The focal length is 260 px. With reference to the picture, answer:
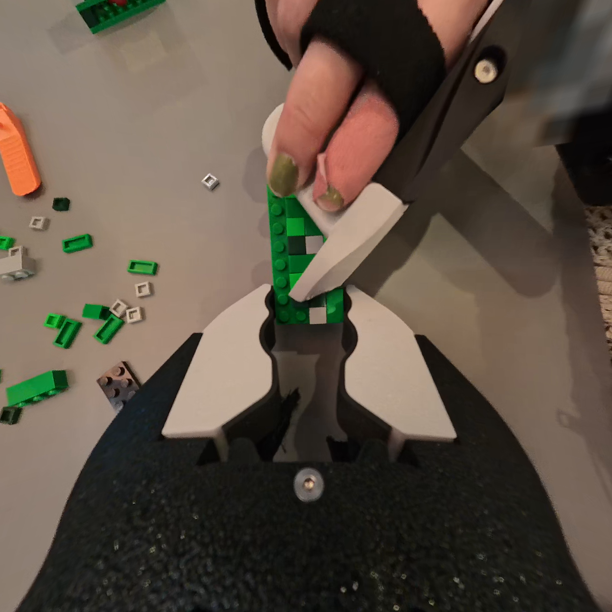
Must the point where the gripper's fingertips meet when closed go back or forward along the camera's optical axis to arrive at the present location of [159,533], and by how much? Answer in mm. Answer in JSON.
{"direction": "back", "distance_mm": 101}

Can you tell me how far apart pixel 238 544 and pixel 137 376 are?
130mm

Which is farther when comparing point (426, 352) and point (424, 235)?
point (424, 235)

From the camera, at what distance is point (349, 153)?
8.3cm

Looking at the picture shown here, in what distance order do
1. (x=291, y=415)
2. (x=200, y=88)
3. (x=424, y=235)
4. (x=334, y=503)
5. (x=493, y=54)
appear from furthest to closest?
(x=200, y=88) > (x=424, y=235) > (x=291, y=415) > (x=493, y=54) > (x=334, y=503)

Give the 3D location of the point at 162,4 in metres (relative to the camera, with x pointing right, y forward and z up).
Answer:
(-0.115, 0.206, 0.242)

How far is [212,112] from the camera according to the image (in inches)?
7.20

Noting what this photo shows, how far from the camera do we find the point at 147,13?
0.20 meters

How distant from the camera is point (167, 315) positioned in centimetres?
15.1

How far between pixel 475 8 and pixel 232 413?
0.13 meters

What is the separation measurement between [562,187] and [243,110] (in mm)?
221

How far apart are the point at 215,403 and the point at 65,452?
0.429 feet

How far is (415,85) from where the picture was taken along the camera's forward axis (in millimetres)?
75

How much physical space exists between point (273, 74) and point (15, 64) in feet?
0.64

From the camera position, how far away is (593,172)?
0.12 m

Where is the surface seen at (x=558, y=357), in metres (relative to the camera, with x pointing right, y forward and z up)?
(0.141, 0.143, -0.029)

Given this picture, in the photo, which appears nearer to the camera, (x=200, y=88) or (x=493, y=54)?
(x=493, y=54)

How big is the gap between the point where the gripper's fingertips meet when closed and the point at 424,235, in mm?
83

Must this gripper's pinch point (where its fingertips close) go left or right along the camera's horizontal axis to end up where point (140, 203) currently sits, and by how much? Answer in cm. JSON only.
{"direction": "left", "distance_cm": 10.9}

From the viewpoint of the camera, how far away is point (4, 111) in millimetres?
170

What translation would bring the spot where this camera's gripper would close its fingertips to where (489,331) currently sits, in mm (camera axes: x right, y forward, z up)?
(104, 3, -24)

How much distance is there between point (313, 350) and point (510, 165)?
0.590 ft

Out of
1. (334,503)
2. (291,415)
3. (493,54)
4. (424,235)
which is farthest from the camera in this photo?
(424,235)

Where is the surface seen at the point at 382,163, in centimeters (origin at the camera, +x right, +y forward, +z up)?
(2.5, 8.6, 4.8)

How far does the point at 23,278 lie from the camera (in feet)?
0.51

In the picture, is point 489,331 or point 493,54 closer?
point 493,54

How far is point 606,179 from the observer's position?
0.12 meters
